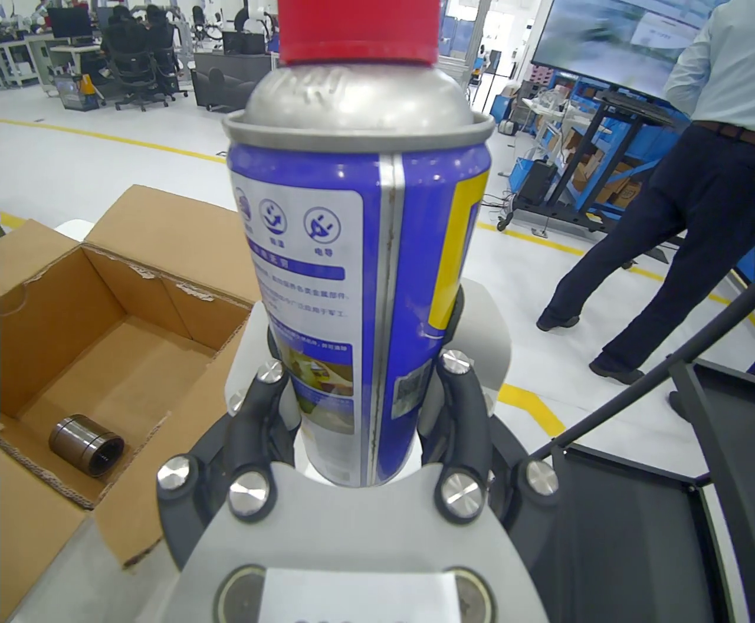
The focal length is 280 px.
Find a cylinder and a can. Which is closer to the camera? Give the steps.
Cylinder: at (79, 440), depth ≈ 31.0 cm
Can: at (360, 169), depth ≈ 5.2 cm
Compare the depths: 5.2 < 31.0
Closer to the camera: can
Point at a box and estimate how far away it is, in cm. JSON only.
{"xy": [114, 325], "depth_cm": 47.1}
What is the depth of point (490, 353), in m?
0.092
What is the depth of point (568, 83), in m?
3.529
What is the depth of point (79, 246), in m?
0.381
